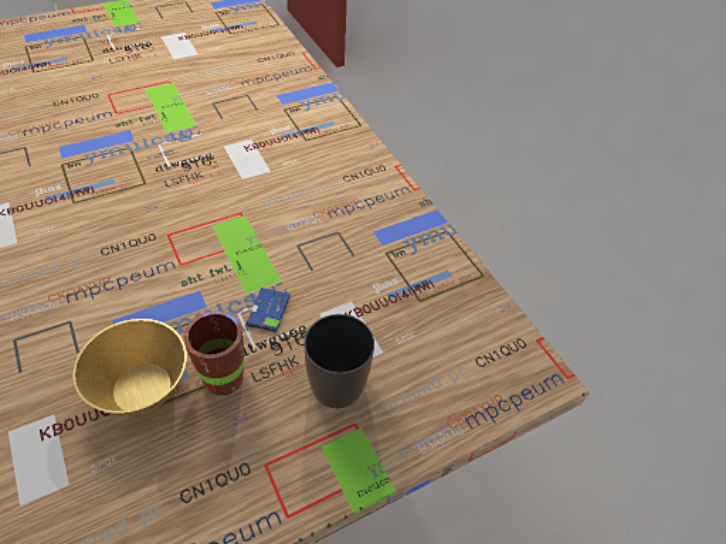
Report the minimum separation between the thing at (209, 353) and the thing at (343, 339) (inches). about 2.3 inches
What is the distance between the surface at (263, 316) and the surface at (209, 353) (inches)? about 3.2 inches
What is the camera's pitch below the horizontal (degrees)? about 50°
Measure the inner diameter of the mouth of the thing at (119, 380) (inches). about 4.0 inches
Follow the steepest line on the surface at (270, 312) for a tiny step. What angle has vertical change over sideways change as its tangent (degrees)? about 0°
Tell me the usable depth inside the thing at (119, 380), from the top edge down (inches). about 1.9 inches
